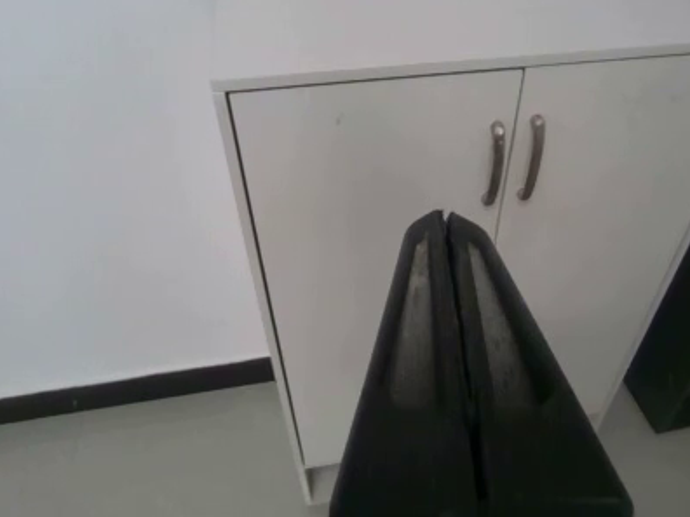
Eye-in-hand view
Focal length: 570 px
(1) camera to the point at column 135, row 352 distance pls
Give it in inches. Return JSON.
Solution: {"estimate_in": 44.6}
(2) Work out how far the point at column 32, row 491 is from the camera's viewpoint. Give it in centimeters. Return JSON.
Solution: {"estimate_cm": 110.7}
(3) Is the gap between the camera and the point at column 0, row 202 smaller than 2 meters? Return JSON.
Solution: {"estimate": true}
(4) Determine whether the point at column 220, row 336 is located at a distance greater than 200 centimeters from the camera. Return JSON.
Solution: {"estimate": false}
